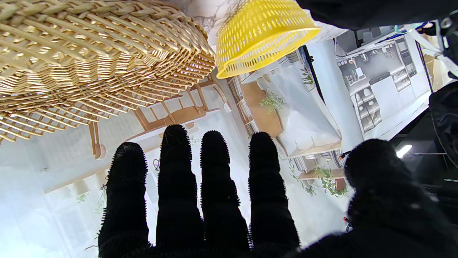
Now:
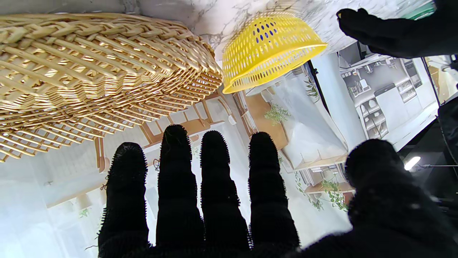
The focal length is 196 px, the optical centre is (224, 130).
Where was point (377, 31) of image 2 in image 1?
moved
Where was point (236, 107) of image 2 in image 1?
[232, 94]
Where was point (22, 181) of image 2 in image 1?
[18, 168]
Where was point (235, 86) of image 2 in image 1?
[229, 70]
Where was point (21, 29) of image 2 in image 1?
[12, 6]
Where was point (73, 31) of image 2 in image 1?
[64, 8]
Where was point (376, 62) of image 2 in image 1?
[373, 50]
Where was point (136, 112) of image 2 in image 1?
[130, 97]
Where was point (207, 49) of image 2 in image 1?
[199, 30]
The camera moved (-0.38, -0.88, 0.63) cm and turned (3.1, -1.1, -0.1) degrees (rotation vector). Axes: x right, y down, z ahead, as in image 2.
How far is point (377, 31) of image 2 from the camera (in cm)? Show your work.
Same point in image 1: it moved, so can't triangulate
Depth ≈ 25.9 cm
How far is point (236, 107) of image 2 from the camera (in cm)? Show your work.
Same point in image 1: (232, 94)
Lens distortion: small
With the camera's turn undone = (232, 94) rotated by (-3.1, 1.1, 0.1) degrees = (236, 105)
Disparity in y = 105 − 107 = -2 px, too small to triangulate
Depth ≈ 98.3 cm
